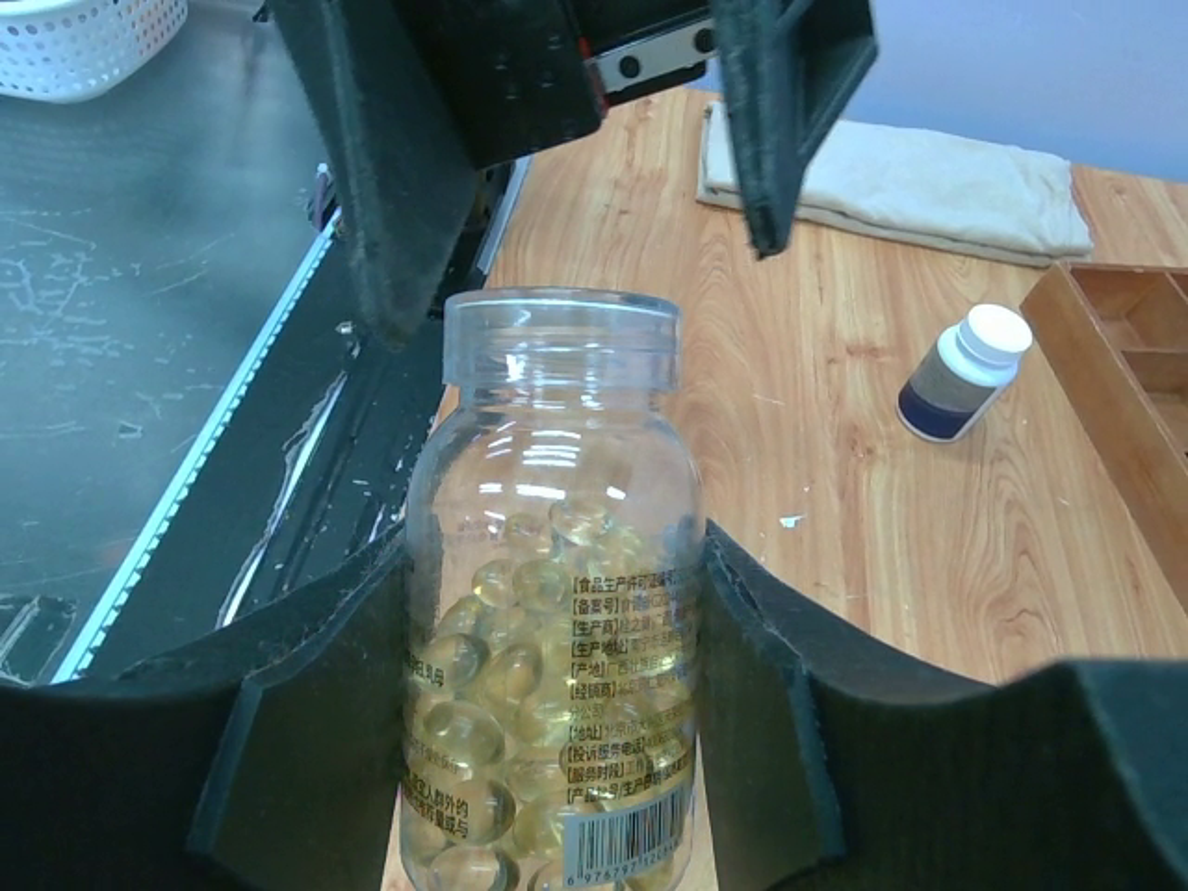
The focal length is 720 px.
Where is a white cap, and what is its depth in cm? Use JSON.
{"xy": [992, 333], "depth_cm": 42.3}
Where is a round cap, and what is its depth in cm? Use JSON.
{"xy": [513, 335], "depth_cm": 10.3}
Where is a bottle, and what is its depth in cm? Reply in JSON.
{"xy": [559, 520], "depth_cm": 10.2}
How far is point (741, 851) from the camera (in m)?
0.093
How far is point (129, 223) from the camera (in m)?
0.514
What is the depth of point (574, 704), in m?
0.103
